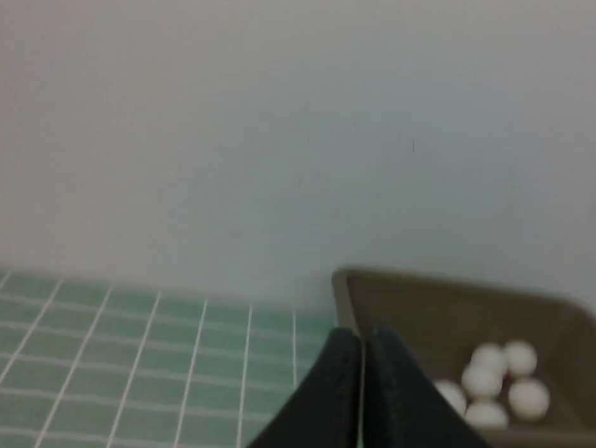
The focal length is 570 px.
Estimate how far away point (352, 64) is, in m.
0.435
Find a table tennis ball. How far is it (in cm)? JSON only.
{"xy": [530, 399], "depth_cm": 46.3}
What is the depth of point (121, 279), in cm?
51.7
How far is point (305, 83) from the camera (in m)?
0.438
